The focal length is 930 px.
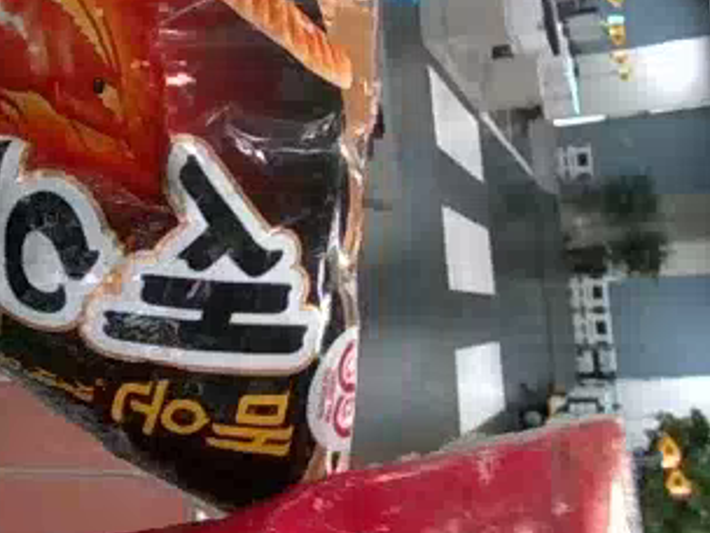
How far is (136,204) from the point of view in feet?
0.425

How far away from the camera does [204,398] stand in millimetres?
137

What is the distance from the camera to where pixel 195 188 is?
0.130 metres

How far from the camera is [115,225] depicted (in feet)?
0.421
